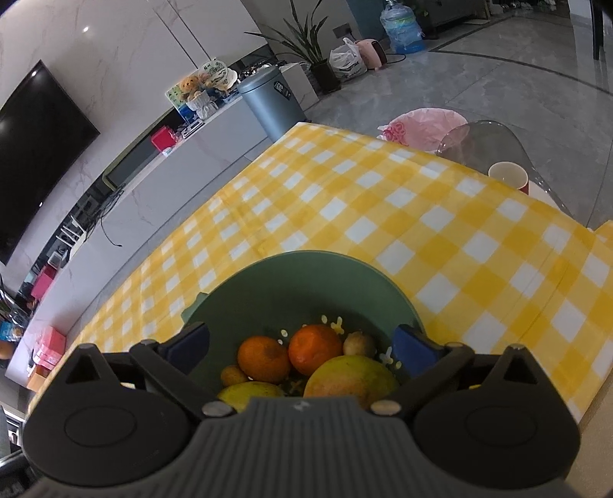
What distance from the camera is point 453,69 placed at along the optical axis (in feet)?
4.11

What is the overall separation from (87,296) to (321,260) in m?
1.92

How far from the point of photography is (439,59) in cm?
140.0

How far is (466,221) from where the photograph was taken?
0.24m

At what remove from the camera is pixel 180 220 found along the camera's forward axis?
148.2cm

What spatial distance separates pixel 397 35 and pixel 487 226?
2.13 m

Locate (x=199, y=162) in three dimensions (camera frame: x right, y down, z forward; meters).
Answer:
(-0.587, -0.546, 1.493)

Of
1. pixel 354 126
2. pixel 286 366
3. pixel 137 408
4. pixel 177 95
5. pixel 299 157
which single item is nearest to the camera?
pixel 137 408

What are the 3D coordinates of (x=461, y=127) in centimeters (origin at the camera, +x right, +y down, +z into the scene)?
(33.8, -28.3, 50.4)

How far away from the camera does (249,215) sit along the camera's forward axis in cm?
41.8

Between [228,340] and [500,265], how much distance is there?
24.4 cm

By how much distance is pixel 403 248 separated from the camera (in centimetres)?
26.4

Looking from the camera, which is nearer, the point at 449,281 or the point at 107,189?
the point at 449,281

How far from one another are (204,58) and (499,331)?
75.25 inches

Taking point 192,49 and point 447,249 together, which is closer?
point 447,249

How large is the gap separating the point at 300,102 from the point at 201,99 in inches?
23.34

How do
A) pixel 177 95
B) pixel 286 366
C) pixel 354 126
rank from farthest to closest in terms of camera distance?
pixel 177 95 → pixel 354 126 → pixel 286 366

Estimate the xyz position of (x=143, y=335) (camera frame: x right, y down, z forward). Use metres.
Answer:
(-0.240, 0.113, 0.372)

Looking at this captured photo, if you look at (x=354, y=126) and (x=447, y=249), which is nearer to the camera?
(x=447, y=249)

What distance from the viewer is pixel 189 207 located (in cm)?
152.2

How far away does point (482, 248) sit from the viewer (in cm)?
22.2

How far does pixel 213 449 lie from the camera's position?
1.75 inches

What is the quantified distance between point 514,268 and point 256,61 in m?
1.93
